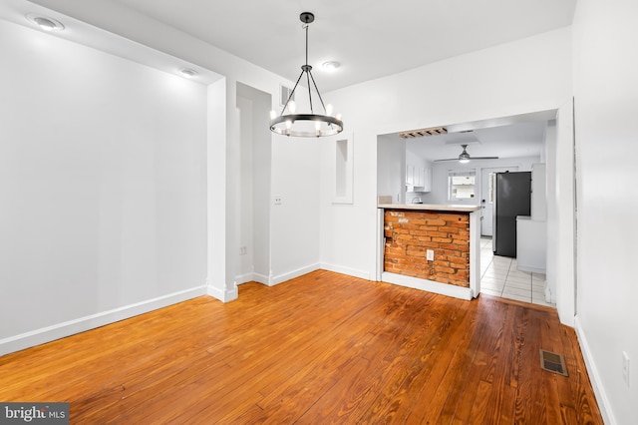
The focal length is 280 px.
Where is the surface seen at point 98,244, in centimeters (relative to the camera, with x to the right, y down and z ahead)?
(-210, 31, 270)

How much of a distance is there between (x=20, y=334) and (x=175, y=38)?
9.78ft

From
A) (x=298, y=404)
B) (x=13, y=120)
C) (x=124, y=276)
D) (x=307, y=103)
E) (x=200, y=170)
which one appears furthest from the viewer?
(x=307, y=103)

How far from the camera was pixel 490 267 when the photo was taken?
17.3ft

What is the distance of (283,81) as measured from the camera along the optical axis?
4.12 meters

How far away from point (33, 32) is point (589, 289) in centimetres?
479

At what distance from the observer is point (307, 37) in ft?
10.00

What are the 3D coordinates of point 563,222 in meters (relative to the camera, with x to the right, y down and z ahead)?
(2.42, 0.10, 2.81)

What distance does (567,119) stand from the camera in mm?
2785

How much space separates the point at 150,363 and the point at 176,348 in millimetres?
236

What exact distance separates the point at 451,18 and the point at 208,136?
2.91 meters

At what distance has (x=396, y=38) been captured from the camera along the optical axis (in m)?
3.08

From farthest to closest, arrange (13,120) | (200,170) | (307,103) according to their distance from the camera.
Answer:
1. (307,103)
2. (200,170)
3. (13,120)

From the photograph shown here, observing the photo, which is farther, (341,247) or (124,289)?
(341,247)

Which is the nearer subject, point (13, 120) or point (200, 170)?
point (13, 120)

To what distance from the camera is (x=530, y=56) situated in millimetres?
3002

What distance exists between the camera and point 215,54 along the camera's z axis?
3.26 metres

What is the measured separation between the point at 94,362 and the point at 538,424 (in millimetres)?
2979

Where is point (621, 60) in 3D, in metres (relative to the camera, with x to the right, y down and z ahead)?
(1.53, -0.77, 1.44)

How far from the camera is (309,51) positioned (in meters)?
3.36

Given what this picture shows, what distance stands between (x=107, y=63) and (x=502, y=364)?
432 centimetres

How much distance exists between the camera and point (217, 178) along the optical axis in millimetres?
3443

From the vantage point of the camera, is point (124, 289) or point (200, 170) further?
point (200, 170)
